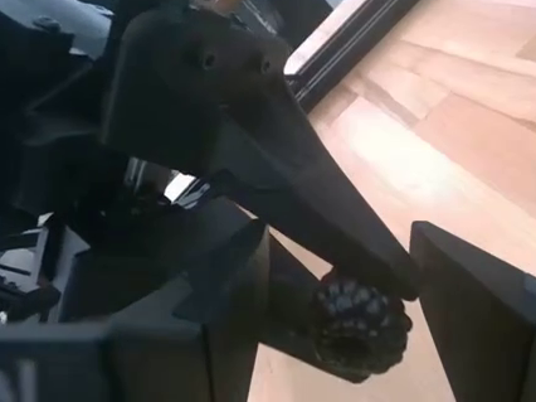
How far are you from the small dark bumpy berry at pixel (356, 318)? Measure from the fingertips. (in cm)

2.4 centimetres away.

